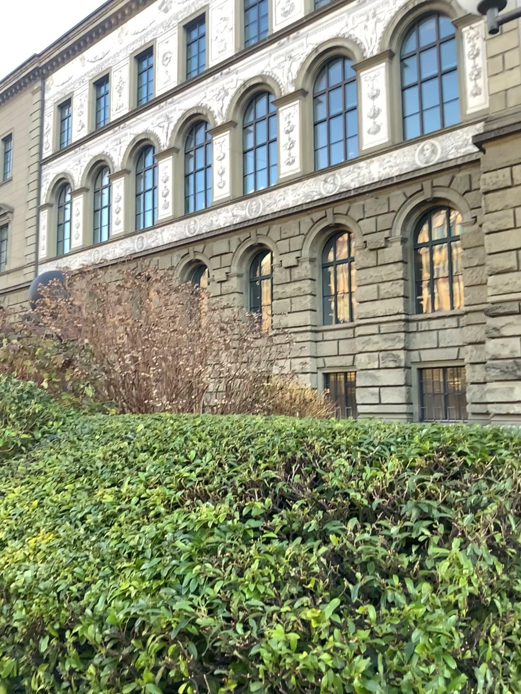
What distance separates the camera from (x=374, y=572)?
85.7 inches

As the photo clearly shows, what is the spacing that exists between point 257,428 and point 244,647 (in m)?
2.00

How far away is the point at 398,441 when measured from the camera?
10.6ft

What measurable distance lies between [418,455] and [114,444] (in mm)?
2182

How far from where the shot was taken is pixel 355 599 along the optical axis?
2078 mm

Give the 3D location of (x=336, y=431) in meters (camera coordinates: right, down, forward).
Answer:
(0.50, 0.59, 3.70)

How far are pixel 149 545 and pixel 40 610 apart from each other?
607 millimetres

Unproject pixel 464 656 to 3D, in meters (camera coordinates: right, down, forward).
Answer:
(0.67, 1.04, 1.89)

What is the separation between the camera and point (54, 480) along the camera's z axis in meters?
3.91

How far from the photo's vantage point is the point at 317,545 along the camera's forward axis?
244cm

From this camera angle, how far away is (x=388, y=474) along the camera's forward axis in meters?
2.78

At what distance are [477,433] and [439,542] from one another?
3.39 feet

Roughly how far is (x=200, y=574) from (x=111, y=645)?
0.51m

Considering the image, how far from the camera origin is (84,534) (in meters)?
3.20

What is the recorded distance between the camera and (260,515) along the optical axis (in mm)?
2834

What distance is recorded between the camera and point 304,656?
1915 mm

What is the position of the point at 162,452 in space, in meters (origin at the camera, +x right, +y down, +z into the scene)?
(-0.65, 0.76, 3.88)

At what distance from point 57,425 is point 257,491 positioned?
99.0 inches
